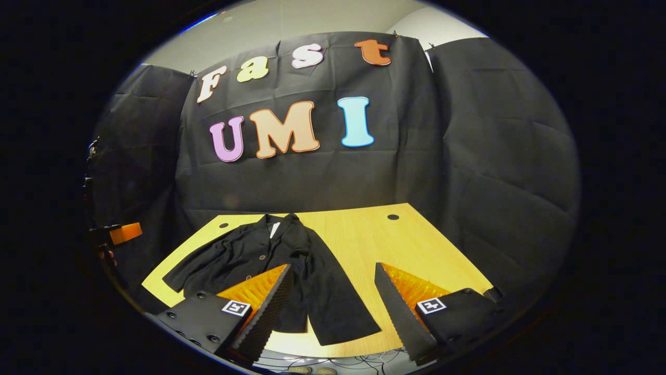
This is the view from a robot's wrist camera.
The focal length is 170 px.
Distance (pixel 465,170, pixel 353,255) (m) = 0.716
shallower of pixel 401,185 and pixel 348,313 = pixel 348,313
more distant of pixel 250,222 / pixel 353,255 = pixel 250,222
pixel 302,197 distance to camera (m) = 0.922
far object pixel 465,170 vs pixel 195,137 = pixel 195,137
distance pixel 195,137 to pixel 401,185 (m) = 1.379
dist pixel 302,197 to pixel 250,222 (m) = 0.316
